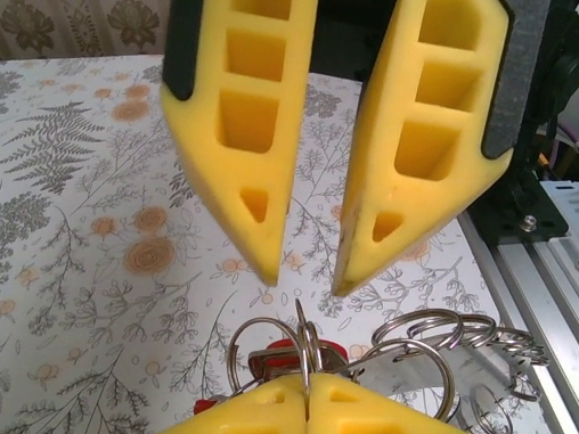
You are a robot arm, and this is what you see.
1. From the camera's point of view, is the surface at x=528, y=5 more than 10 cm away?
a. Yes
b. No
b. No
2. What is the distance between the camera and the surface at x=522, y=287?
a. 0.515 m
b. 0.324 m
b. 0.324 m
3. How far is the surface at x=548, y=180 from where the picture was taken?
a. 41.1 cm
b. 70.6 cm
a. 41.1 cm
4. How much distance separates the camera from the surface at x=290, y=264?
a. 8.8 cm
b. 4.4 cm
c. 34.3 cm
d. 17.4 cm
c. 34.3 cm
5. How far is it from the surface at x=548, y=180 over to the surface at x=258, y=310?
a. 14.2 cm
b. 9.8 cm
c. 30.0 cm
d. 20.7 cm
c. 30.0 cm
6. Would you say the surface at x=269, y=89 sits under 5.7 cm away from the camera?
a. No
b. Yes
a. No
